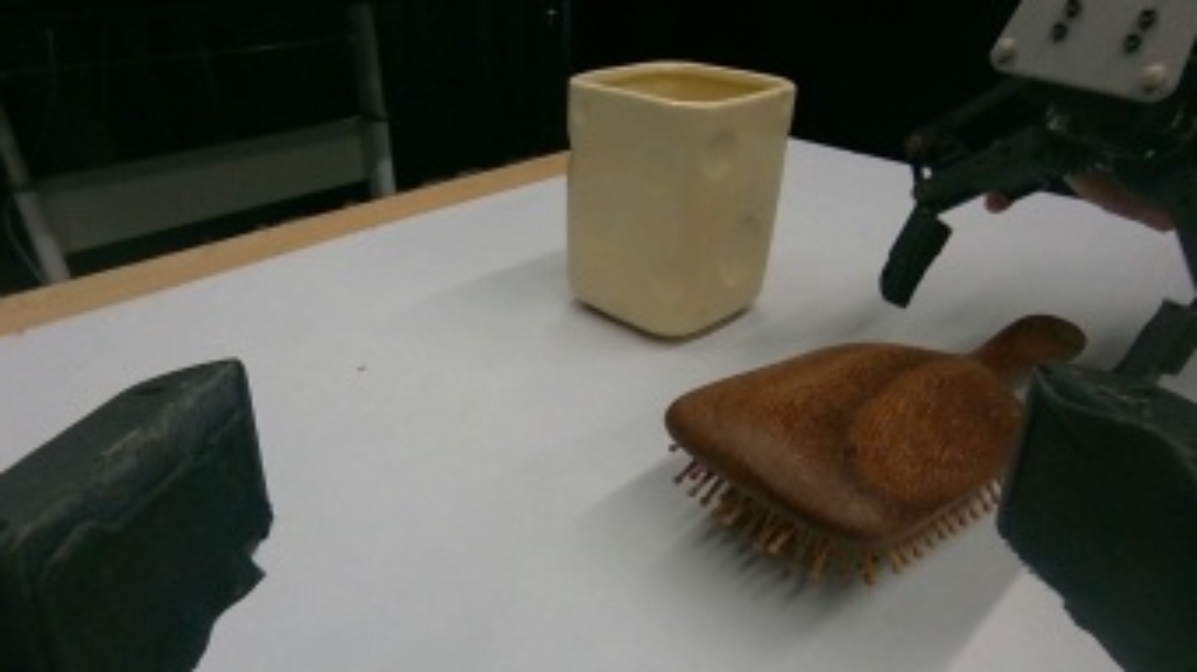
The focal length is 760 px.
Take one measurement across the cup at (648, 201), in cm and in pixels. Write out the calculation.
True size: about 9.8 cm
Endpoints: (568, 201), (778, 201)
Size in the image = 778 - 568 = 210 px
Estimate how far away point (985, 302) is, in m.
0.409
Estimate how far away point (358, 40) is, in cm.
164.4
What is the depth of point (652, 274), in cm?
34.6
